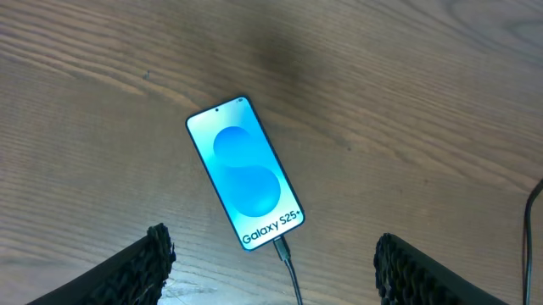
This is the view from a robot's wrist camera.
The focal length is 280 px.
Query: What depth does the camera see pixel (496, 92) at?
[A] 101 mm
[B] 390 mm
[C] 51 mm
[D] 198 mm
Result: B
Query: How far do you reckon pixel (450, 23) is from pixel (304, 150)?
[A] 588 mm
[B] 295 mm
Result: B
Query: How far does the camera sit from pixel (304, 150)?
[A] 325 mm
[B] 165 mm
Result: A
